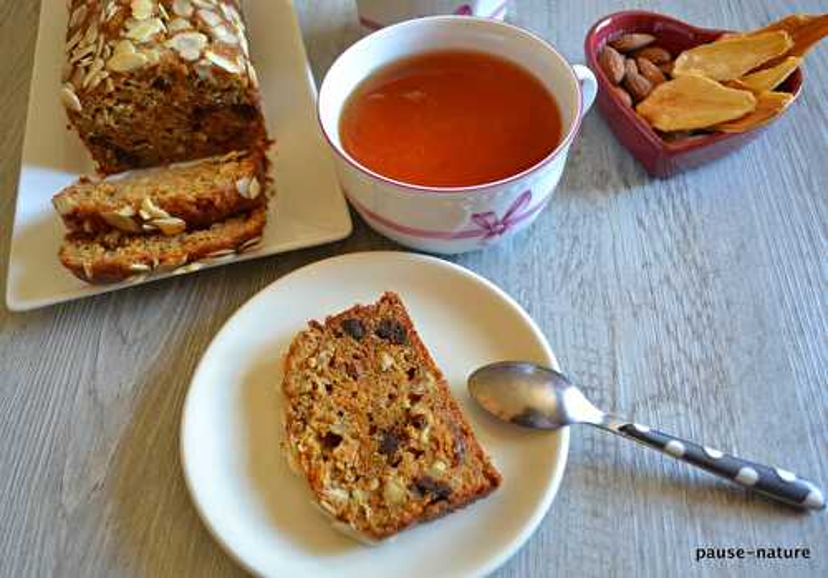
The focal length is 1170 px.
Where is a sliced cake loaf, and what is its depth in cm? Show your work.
Pixel: (378, 426)
Opposite edges: (328, 320), (428, 519)
Apparent span = √((428 - 328)² + (519 - 320)²) = 223 px
Physical span ≈ 8.7 cm
Distance = focal length · physical span / apparent span = 1170 · 8.7 / 223 = 45.6 cm
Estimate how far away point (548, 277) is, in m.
0.525
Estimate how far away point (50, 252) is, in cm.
52.5
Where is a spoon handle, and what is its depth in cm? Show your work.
Pixel: (727, 466)
Opposite edges: (606, 423), (823, 502)
Apparent span = √((823 - 606)² + (502 - 423)²) = 231 px
Physical span ≈ 8.9 cm
Distance = focal length · physical span / apparent span = 1170 · 8.9 / 231 = 45.1 cm
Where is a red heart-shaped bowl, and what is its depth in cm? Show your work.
Pixel: (635, 125)
Opposite edges: (606, 17), (707, 161)
Apparent span = √((707 - 606)² + (161 - 17)²) = 176 px
Physical span ≈ 8.2 cm
Distance = focal length · physical span / apparent span = 1170 · 8.2 / 176 = 54.5 cm
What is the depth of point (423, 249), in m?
0.516
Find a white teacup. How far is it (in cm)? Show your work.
Pixel: (454, 202)
Opposite edges: (375, 229), (540, 40)
Apparent span = √((540 - 375)² + (229 - 40)²) = 251 px
Physical span ≈ 10.8 cm
Distance = focal length · physical span / apparent span = 1170 · 10.8 / 251 = 50.3 cm
